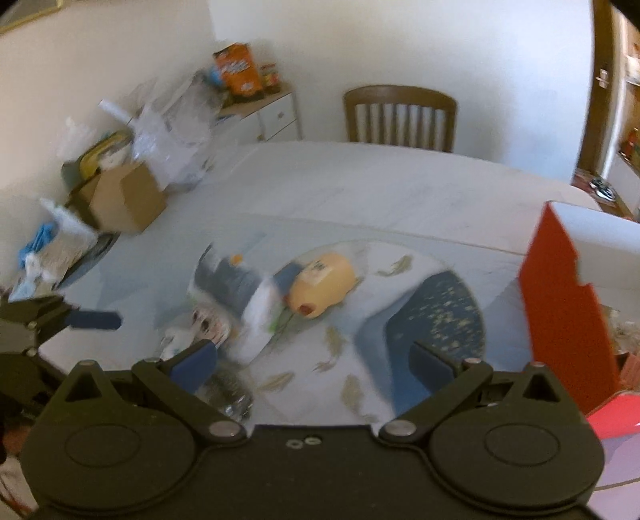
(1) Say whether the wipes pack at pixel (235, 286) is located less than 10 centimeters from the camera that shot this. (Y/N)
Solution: N
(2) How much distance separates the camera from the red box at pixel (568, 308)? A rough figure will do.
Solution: Approx. 17 centimeters
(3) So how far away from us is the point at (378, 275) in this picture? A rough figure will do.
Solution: Approx. 33 centimeters
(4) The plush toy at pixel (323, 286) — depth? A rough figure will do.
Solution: Approx. 28 centimeters
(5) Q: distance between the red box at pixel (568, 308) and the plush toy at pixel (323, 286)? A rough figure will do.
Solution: Approx. 22 centimeters
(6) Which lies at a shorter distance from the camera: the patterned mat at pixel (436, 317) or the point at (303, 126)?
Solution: The patterned mat at pixel (436, 317)
